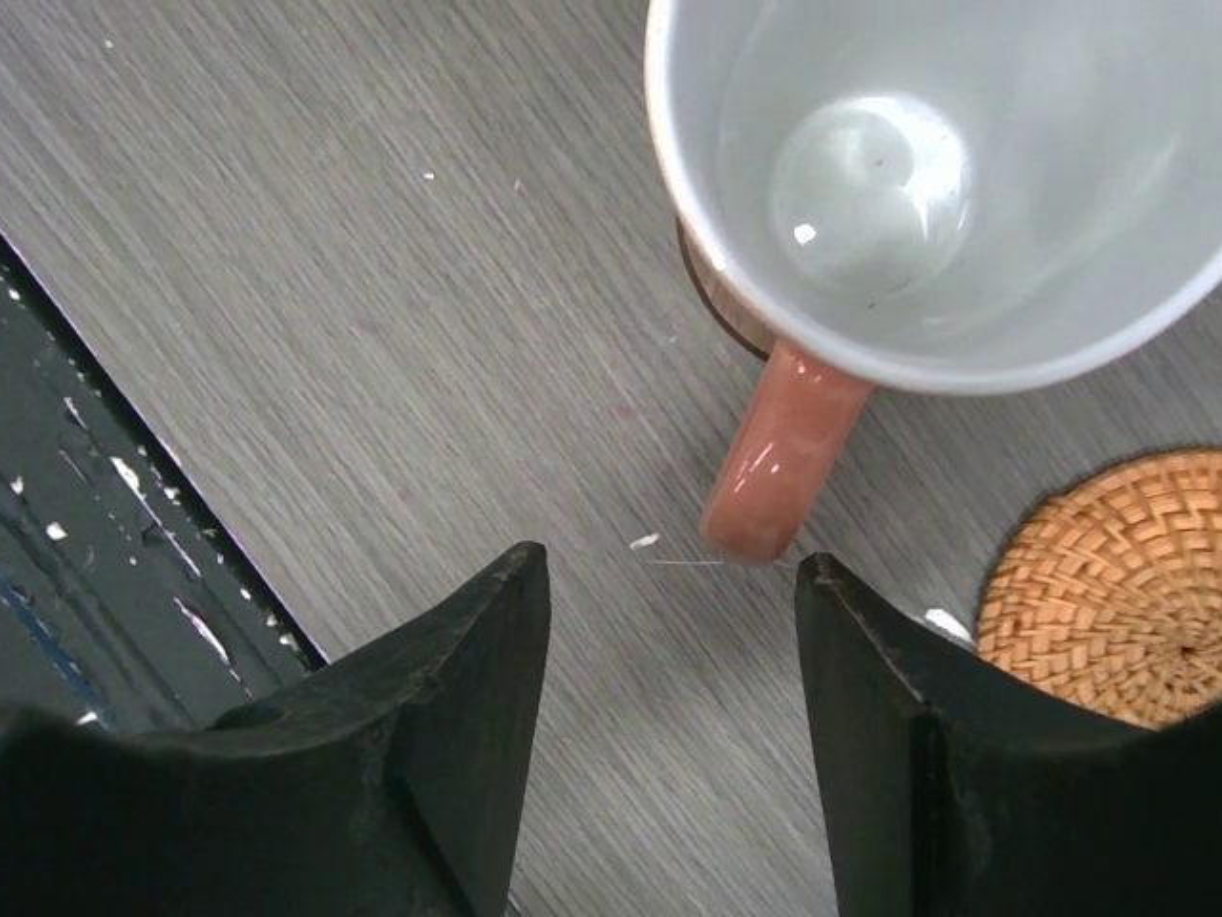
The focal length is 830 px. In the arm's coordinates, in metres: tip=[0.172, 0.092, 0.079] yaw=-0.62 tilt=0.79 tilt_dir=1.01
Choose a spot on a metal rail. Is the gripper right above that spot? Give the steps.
Metal rail: pixel (4, 423)
Spot straight below the gripper: (688, 513)
Gap right in the picture ≈ -0.195 m
Gap up in the picture ≈ 0.023 m
Picture right, in the arm's axes = (cos(yaw), sin(yaw)) = (cos(-0.62), sin(-0.62)) = (0.814, -0.581)
Picture up, in the arm's axes = (-sin(yaw), cos(yaw)) = (0.581, 0.814)
Move = gap right × picture right + gap up × picture up = -0.195 × (0.814, -0.581) + 0.023 × (0.581, 0.814) = (-0.145, 0.132) m
Target = tip + move = (0.172, 0.092) + (-0.145, 0.132) = (0.027, 0.224) m
Length of the move = √((-0.145)² + 0.132²) = 0.196 m
Lined up (within 0.02 m)? 0.196 ≥ 0.02, so no
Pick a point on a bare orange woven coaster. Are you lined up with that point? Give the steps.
Bare orange woven coaster: pixel (1194, 583)
Spot straight below the gripper: (688, 513)
Gap right in the picture ≈ 0.128 m
Gap up in the picture ≈ -0.016 m
Picture right, in the arm's axes = (cos(yaw), sin(yaw)) = (cos(-0.62), sin(-0.62)) = (0.814, -0.581)
Picture up, in the arm's axes = (-sin(yaw), cos(yaw)) = (0.581, 0.814)
Move = gap right × picture right + gap up × picture up = 0.128 × (0.814, -0.581) + (-0.016) × (0.581, 0.814) = (0.095, -0.087) m
Target = tip + move = (0.172, 0.092) + (0.095, -0.087) = (0.267, 0.005) m
Length of the move = √(0.095² + (-0.087)²) = 0.129 m
Lined up (within 0.02 m)? 0.129 ≥ 0.02, so no
